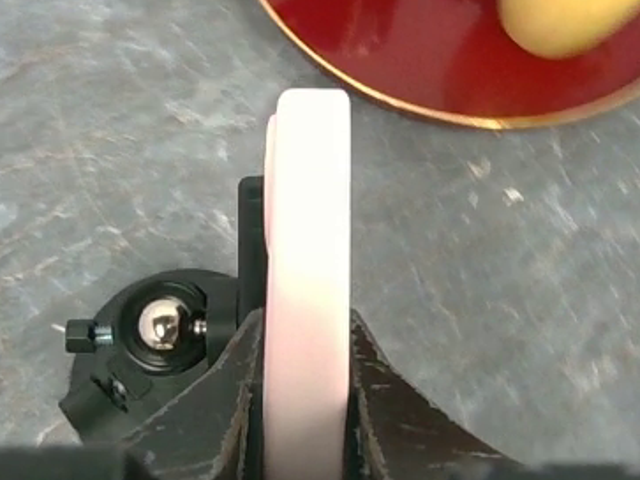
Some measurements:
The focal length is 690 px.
distance point (x=367, y=27) and point (x=462, y=85)
In cm, please. Just the number.

6.6

Tell me how far it is between point (x=279, y=385) and point (x=175, y=281). In cm, please. Just the number.

9.7

depth of point (x=462, y=85)
In cm, please. Just the number.

40.0

